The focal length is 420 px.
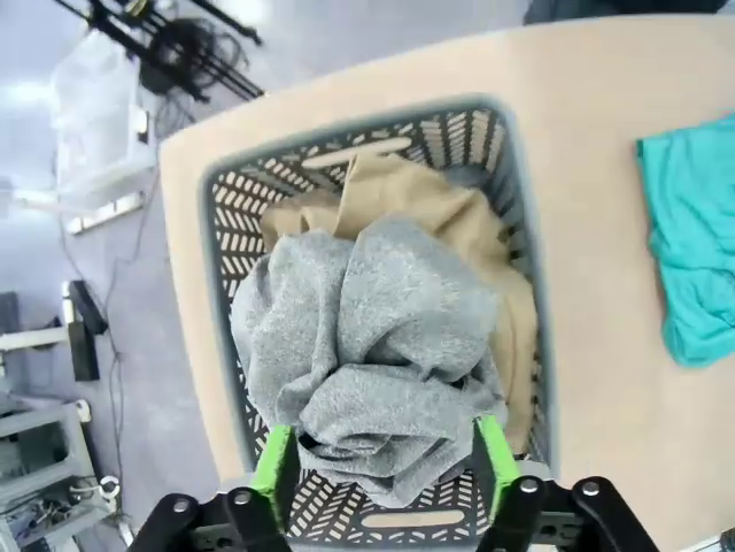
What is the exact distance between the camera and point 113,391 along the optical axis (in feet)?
5.146

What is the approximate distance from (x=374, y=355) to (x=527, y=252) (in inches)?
4.40

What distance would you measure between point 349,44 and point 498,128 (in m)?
1.256

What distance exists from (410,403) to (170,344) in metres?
1.530

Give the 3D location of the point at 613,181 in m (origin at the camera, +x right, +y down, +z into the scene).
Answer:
(0.224, -0.086, 0.324)

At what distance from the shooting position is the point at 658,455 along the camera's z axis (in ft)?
1.037

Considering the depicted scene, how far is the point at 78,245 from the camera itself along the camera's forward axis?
161.1 cm

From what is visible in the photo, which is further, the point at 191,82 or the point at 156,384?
the point at 156,384

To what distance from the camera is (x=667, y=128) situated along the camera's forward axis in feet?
1.002

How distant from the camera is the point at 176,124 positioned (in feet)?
4.769

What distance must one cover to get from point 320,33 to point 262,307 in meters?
1.386

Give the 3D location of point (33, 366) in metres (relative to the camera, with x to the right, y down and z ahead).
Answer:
(-1.836, 0.495, 1.747)

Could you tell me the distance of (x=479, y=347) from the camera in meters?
0.190

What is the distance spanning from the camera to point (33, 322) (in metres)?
1.738

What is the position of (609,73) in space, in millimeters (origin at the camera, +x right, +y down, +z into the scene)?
(233, -195, 318)

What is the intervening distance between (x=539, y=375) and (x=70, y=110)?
2122mm

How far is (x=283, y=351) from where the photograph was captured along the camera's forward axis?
23.4 centimetres

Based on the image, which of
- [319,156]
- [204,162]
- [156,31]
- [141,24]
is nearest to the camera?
[319,156]

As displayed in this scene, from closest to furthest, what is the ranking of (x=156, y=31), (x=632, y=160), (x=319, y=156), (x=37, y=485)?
1. (x=319, y=156)
2. (x=632, y=160)
3. (x=156, y=31)
4. (x=37, y=485)

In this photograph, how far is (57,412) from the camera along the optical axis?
1443 mm

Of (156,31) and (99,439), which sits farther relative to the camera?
(99,439)

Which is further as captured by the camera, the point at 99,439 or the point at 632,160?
the point at 99,439

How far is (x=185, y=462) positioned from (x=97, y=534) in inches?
42.67
